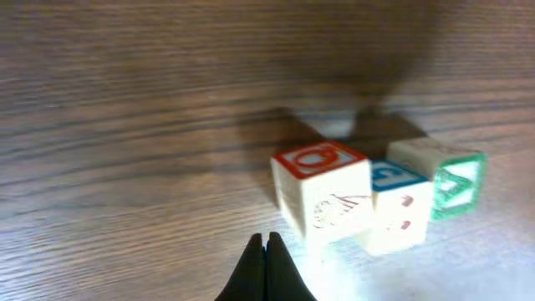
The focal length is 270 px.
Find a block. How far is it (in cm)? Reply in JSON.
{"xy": [322, 178], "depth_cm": 9.7}
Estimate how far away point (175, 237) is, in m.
0.118
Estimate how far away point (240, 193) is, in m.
0.122
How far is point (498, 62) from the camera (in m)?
0.151
